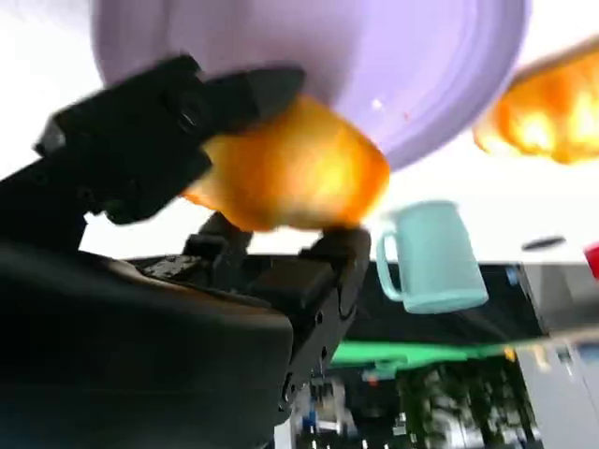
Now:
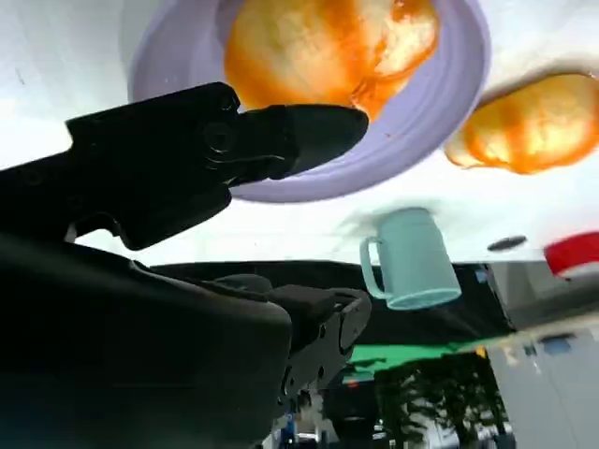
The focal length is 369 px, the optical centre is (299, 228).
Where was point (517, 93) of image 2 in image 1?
[563, 66]
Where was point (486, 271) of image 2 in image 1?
[518, 272]
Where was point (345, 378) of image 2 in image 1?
[365, 374]
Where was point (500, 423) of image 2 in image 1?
[528, 427]
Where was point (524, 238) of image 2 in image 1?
[562, 238]
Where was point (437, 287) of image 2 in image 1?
[461, 289]
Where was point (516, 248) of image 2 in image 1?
[552, 248]
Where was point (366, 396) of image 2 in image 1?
[387, 392]
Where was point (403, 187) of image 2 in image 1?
[426, 178]
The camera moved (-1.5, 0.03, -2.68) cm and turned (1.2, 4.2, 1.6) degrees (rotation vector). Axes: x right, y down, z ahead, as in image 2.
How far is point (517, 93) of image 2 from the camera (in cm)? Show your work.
Match in image 1: (563, 66)
Lens distortion: small
With the camera's turn undone = (563, 66) rotated by (-1.2, -4.2, -1.6) degrees = (518, 76)
Shift in y = 76 - 93 = -17 px
Pixels from centre = 76 - 228 = -152 px
Depth = (focal length * move down - pixels from centre * move ahead) / shift = (369 * 0.03 - (-152) * (-2.68)) / (-17) = (11.07 - 407.36) / (-17) = -396.29 / (-17) = 23.3 cm
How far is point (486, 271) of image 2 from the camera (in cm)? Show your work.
Match in image 1: (518, 272)
Lens distortion: small
With the camera's turn undone = (518, 272) rotated by (-1.2, -4.2, -1.6) degrees = (485, 272)
Shift in x = 485 - 486 = -1 px, too small to triangulate
Depth ~ 110.6 cm
